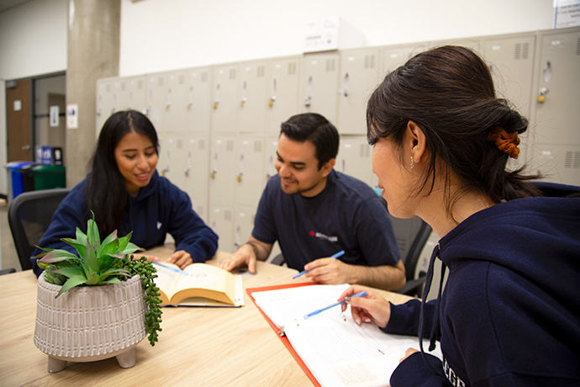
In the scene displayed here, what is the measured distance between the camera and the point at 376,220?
59.3 inches

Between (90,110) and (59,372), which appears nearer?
(59,372)

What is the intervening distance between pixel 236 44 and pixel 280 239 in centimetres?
312

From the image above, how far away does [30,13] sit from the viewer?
574 centimetres

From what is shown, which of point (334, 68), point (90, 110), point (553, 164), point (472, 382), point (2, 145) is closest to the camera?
point (472, 382)

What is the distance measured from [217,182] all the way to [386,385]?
312cm

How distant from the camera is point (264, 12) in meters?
3.87

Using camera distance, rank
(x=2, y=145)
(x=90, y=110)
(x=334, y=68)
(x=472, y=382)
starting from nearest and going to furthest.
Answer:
(x=472, y=382), (x=334, y=68), (x=90, y=110), (x=2, y=145)

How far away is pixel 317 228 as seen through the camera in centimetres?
160

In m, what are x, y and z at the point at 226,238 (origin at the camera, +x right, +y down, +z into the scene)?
(-0.62, 0.44, 3.56)

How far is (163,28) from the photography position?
4758 millimetres

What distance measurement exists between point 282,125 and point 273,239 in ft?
1.78

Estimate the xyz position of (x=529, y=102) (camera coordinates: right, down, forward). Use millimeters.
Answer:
(1532, -582, 2309)

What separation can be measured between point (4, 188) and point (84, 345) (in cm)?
654

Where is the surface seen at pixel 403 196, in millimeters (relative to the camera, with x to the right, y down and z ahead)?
(218, 6, 697)

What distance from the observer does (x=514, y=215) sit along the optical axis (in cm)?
51

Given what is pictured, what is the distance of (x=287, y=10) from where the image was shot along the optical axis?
12.1 feet

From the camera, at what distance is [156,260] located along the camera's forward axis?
47.1 inches

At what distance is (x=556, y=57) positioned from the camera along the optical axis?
222cm

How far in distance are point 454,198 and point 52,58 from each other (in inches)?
273

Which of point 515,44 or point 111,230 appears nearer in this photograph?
point 111,230

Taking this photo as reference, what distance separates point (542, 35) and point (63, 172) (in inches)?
217
